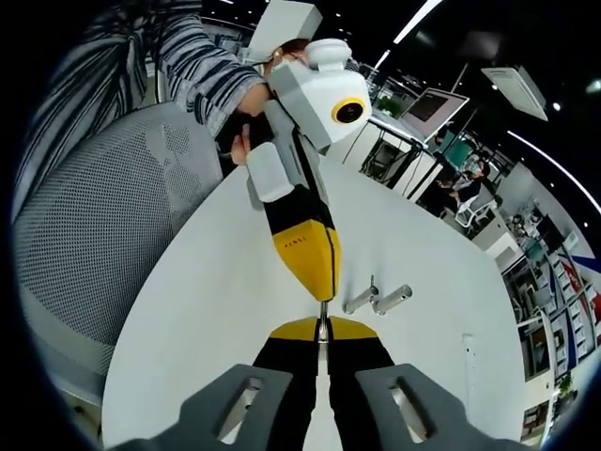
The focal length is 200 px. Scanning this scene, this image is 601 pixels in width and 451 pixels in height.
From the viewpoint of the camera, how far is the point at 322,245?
0.11 meters

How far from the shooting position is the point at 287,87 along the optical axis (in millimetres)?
108

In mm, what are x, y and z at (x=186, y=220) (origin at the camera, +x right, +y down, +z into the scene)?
(-205, -16, 276)

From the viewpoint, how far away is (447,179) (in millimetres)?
1932

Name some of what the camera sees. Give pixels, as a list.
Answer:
- thin cotter pin (323,314)
- grey mesh chair (93,244)

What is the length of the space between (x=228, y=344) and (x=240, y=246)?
0.441ft

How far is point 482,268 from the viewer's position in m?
0.56

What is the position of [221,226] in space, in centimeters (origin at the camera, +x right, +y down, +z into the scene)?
(-13.4, -0.4, 27.0)

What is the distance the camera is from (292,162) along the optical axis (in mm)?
114

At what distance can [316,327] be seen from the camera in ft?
0.32

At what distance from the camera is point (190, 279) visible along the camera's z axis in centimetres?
20.3

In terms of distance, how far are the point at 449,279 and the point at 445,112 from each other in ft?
1.76

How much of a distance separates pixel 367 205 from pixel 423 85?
15.481 feet

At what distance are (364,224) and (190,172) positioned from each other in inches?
13.75

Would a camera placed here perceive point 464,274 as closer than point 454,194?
Yes

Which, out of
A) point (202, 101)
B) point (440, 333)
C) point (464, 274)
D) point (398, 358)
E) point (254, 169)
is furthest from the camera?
point (464, 274)

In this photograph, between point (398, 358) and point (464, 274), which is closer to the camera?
point (398, 358)

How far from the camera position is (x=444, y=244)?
522 mm
